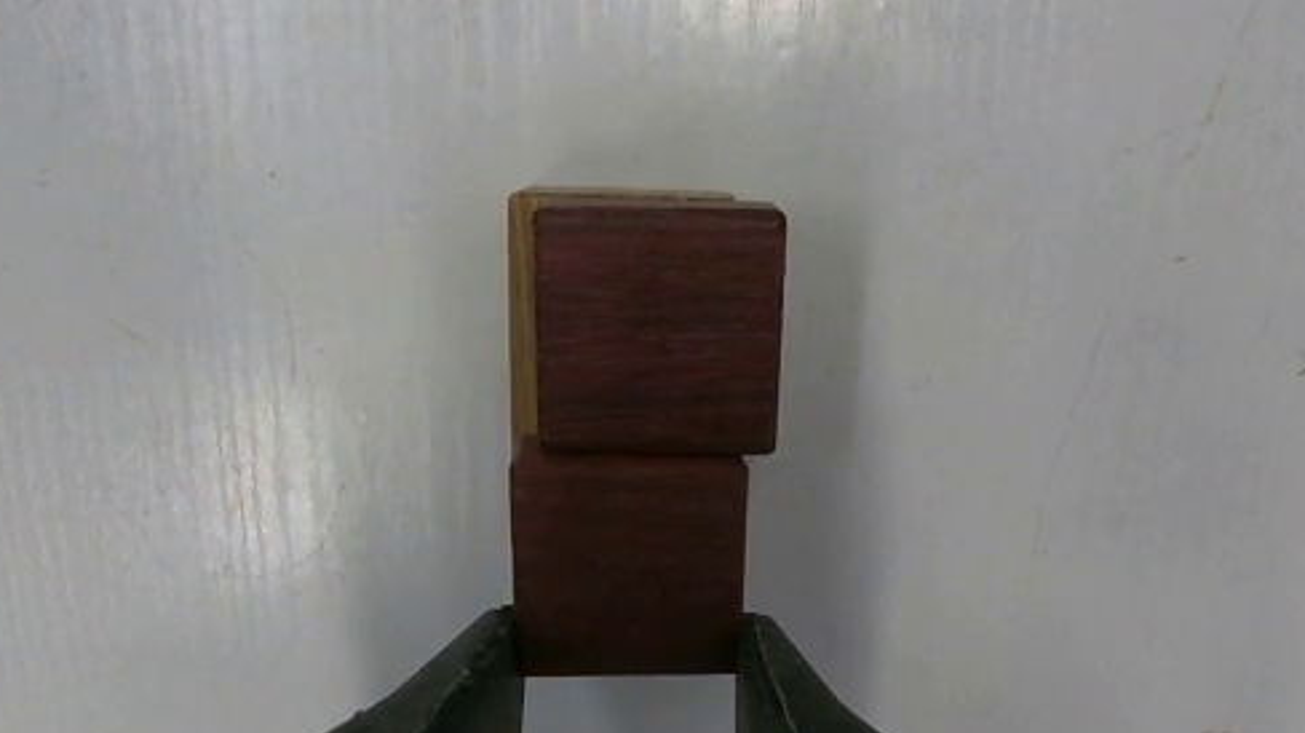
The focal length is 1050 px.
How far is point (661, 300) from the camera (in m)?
0.123
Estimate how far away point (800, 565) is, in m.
0.167
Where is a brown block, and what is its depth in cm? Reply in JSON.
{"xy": [629, 544], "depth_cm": 13.5}
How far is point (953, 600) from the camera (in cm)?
16.8
